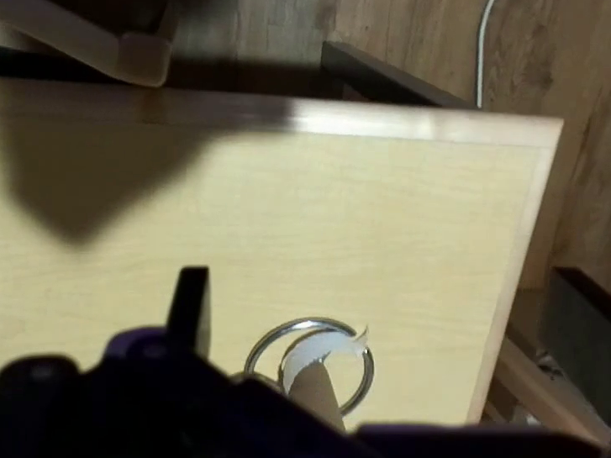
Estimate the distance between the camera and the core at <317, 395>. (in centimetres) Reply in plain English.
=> In this image, the depth of the core at <317, 395> is roughly 58.7 cm.
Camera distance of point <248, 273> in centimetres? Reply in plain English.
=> Seen from the camera, point <248, 273> lies at a depth of 59.4 cm.
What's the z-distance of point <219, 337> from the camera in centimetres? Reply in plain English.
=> In this image, the depth of point <219, 337> is roughly 61.5 cm.
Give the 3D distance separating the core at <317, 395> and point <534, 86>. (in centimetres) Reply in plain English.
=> The vector from the core at <317, 395> to point <534, 86> has a length of 112.2 cm.
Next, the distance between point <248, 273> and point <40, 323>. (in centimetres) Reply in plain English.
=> Taking depth into account, point <248, 273> and point <40, 323> are 20.5 cm apart.
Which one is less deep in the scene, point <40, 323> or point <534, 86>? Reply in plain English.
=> Looking at point <40, 323> and point <534, 86>, the camera sits closer to point <40, 323>.
